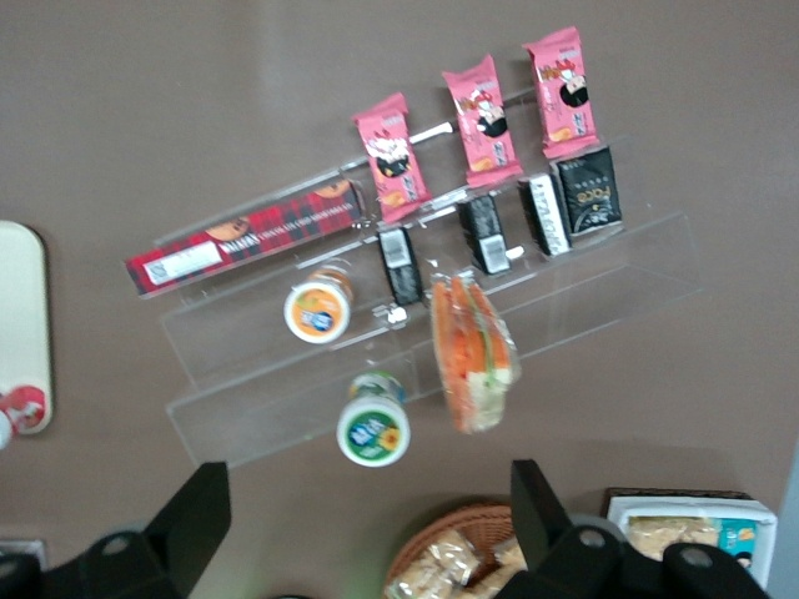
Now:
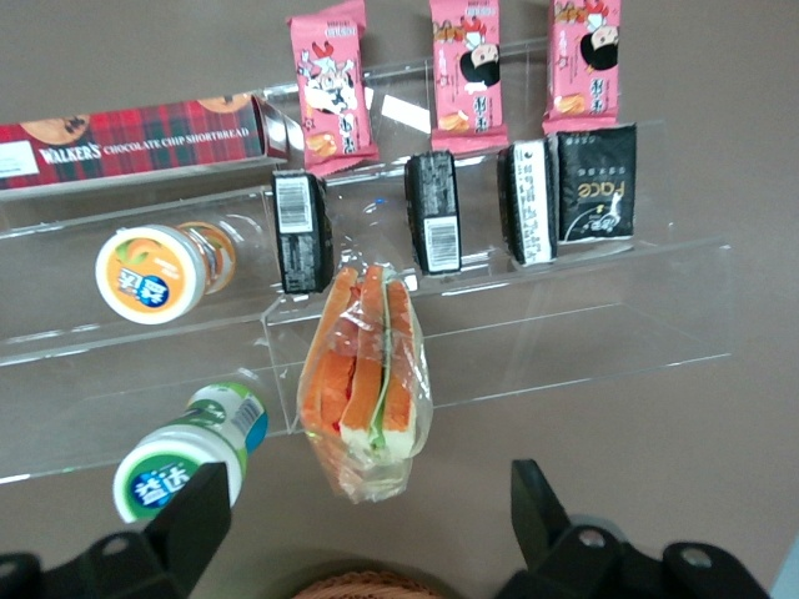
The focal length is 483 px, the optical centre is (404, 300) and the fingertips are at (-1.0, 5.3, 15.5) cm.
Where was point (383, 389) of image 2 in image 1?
[487, 349]
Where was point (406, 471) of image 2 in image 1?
[503, 402]
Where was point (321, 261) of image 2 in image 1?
[418, 281]
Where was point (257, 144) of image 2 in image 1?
[357, 211]
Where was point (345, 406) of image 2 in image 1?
[468, 362]
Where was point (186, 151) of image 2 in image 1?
[313, 226]
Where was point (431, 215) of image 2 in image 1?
[484, 236]
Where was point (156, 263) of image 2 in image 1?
[322, 303]
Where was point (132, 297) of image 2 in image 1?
[310, 327]
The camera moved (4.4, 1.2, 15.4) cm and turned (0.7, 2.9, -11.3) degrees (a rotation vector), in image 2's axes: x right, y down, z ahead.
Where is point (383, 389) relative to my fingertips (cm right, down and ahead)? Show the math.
In image 1: (487, 349)
Lens distortion: small
Corrected for the turn = (487, 349) rotated by (-0.7, -2.9, 11.3) degrees = (451, 367)
Disparity in x = 451 - 383 = 68 px
Pixels from centre = 451 - 404 = 47 px
Depth = (focal length · move right - pixels from centre · move ahead) / disparity = (483 · 4.4 - 47 · 15.4) / 68 = (2125.2 - 723.8) / 68 = 1401.4 / 68 = 20.6 cm
Right of the camera = (x - centre x) · depth / focal length = (383 - 404) · 20.6 / 483 = -0.9 cm
Down from the camera = (y - centre y) · depth / focal length = (389 - 300) · 20.6 / 483 = 3.8 cm
From the fingertips = (right, down, depth) - fingertips = (-0.9, 3.8, 20.6) - (-1.0, 5.3, 15.5) = (0.1, -1.5, 5.1) cm
Between the fingers? no
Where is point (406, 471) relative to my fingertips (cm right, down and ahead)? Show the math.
In image 1: (503, 402)
Lens distortion: small
Corrected for the turn = (503, 402) rotated by (-0.7, -2.9, 11.3) degrees = (456, 422)
Disparity in x = 456 - 406 = 50 px
Pixels from centre = 456 - 404 = 52 px
Depth = (focal length · move right - pixels from centre · move ahead) / disparity = (483 · 4.4 - 52 · 15.4) / 50 = (2125.2 - 800.8) / 50 = 1324.4 / 50 = 26.5 cm
Right of the camera = (x - centre x) · depth / focal length = (406 - 404) · 26.5 / 483 = 0.1 cm
Down from the camera = (y - centre y) · depth / focal length = (471 - 300) · 26.5 / 483 = 9.4 cm
From the fingertips = (right, down, depth) - fingertips = (0.1, 9.4, 26.5) - (-1.0, 5.3, 15.5) = (1.1, 4.1, 11.0) cm
Between the fingers? no
